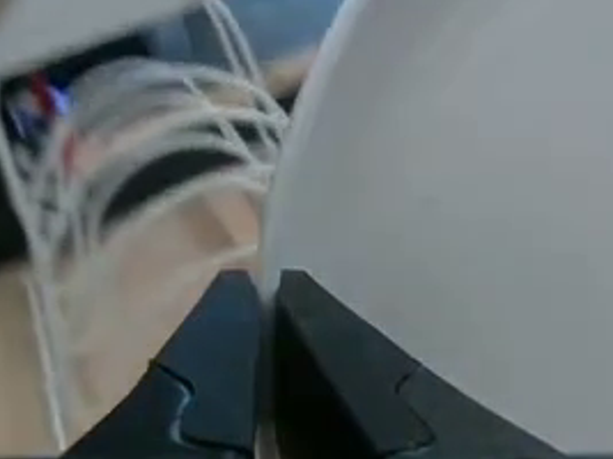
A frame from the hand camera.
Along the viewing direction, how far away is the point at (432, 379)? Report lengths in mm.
I'd say 74mm.
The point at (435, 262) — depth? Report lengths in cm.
I'd estimate 13.5cm.
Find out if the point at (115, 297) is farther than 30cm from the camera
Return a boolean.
True
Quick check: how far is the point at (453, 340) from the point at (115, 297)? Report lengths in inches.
It's about 18.2in.
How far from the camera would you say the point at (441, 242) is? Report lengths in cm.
Roughly 13.6cm from the viewpoint.
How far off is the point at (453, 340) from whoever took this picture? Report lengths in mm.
About 139mm from the camera.
